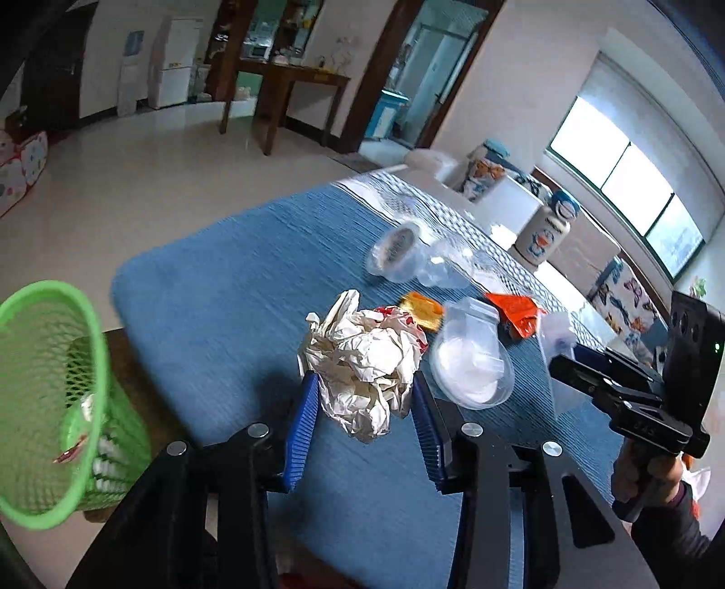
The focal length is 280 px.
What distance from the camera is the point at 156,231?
1105 millimetres

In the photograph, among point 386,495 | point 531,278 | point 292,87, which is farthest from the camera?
point 292,87

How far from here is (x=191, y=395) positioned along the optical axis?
0.16 meters

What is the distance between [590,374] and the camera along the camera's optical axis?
0.14m

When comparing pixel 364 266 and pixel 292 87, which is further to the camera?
pixel 292 87

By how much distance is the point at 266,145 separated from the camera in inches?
74.32

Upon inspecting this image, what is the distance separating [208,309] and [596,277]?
2238mm

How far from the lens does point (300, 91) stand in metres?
2.23

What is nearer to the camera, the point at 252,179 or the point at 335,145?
the point at 252,179

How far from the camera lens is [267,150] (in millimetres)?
1921

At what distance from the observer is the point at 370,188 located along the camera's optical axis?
43.5 centimetres

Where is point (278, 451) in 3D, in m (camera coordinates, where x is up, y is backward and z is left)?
(-0.041, -0.070, 0.024)

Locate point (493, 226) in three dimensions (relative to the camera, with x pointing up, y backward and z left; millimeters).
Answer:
(188, -573, -303)

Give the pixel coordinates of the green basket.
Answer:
(41,399)

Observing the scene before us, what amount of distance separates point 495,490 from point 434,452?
0.090 ft

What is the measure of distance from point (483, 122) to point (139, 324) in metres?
2.31

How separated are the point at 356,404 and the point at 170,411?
5.56 inches

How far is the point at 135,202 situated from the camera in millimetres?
1171
